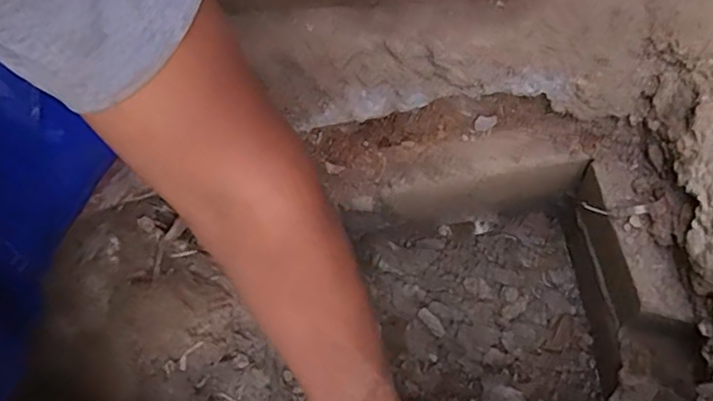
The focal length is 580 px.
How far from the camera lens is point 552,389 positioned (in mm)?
983

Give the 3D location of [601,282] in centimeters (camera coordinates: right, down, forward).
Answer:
(39.3, 13.1, 91.0)

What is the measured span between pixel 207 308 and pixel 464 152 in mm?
412

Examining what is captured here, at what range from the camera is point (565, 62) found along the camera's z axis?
74.0 centimetres

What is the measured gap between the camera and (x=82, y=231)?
640 mm

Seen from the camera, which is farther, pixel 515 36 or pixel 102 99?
pixel 515 36

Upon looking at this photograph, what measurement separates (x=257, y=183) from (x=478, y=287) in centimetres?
80.7

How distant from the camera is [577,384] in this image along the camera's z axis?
0.988 meters

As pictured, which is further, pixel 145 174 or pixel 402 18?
pixel 402 18

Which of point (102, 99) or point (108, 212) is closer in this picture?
point (102, 99)

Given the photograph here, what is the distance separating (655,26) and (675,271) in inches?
12.63

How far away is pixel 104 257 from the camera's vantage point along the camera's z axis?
25.00 inches

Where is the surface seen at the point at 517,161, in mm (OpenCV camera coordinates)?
(233, -57, 821)

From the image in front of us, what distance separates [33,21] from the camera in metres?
0.234

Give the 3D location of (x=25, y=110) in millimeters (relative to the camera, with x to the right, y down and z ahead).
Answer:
(-196, -54, 357)

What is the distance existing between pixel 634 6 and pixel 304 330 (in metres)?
0.613

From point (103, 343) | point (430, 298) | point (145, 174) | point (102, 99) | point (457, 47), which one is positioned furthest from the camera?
point (430, 298)

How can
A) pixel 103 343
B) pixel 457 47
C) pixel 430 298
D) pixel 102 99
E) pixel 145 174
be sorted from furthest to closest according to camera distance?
pixel 430 298
pixel 457 47
pixel 103 343
pixel 145 174
pixel 102 99

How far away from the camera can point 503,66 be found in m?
0.720

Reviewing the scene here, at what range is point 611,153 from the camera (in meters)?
0.819

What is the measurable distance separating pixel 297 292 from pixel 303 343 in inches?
1.64

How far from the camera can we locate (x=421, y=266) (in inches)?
41.36

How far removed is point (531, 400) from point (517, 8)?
0.643m
